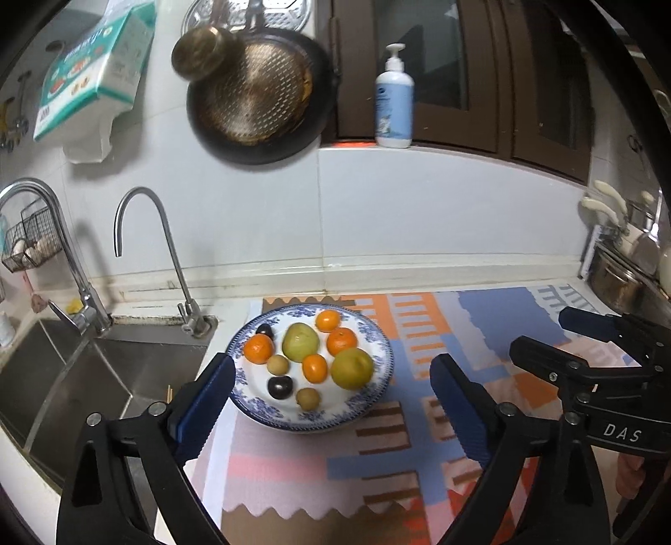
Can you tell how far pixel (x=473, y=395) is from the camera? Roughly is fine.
The camera is 7 centimetres from pixel (x=473, y=395).
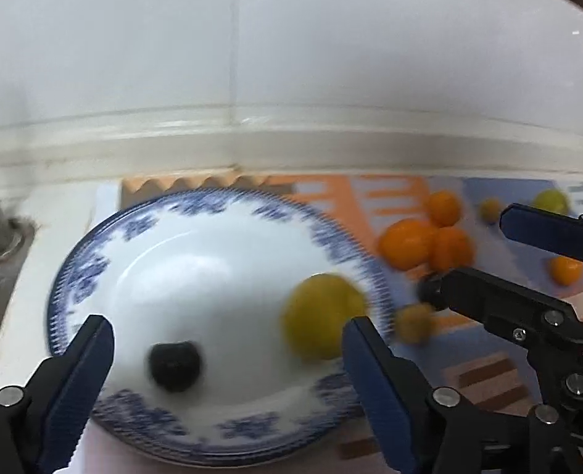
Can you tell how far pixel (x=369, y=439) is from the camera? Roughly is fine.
The camera is 18 centimetres from pixel (x=369, y=439).
